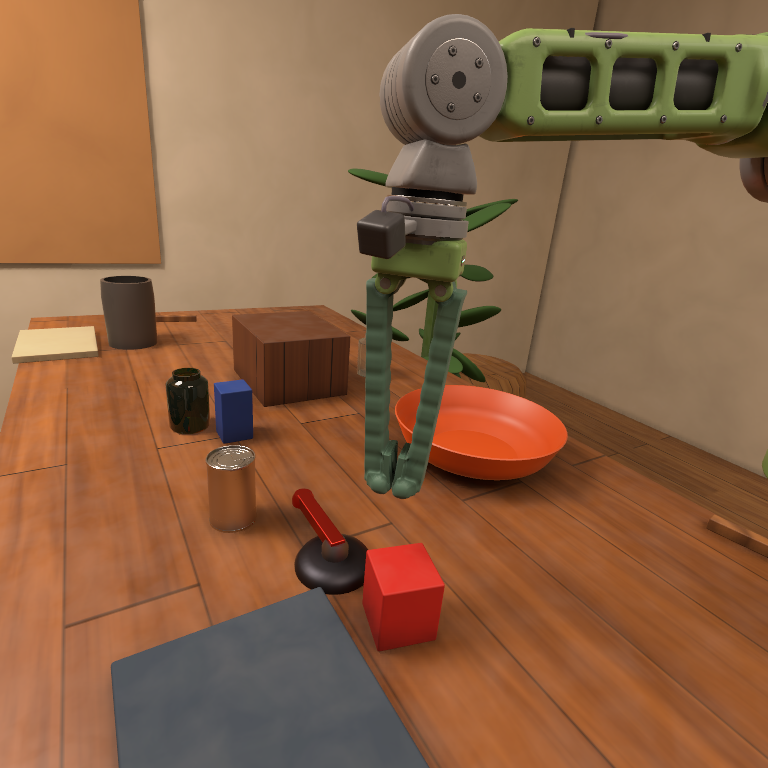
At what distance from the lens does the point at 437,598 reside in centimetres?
44.3

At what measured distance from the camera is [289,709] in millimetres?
373

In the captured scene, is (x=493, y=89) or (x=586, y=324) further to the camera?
(x=586, y=324)

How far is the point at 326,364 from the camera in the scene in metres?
0.96

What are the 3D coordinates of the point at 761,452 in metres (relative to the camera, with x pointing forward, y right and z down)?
(2.530, 1.991, 0.361)

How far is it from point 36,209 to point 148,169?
0.46 m

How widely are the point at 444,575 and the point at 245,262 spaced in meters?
2.17

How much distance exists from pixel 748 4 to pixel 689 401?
201.2 cm

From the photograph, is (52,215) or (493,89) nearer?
(493,89)

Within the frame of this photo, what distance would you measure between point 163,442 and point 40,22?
1.90 m

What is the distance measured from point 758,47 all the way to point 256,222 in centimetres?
227.1

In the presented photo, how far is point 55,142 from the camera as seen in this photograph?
1859mm

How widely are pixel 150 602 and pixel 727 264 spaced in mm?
3052

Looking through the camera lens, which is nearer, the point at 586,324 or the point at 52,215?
the point at 52,215

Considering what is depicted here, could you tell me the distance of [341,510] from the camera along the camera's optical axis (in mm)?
644

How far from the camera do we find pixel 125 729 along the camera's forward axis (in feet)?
1.15

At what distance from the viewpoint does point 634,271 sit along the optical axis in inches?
117.92

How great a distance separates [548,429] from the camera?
82.0 centimetres

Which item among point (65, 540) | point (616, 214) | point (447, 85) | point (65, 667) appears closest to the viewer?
point (447, 85)

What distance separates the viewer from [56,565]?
1.690 ft

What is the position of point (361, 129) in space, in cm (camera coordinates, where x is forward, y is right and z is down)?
(247.3, -11.6, -131.2)

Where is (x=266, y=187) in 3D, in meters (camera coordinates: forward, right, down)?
(2.334, -0.572, -0.956)

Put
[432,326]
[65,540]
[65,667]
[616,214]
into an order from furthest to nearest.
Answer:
[616,214] > [432,326] > [65,540] > [65,667]
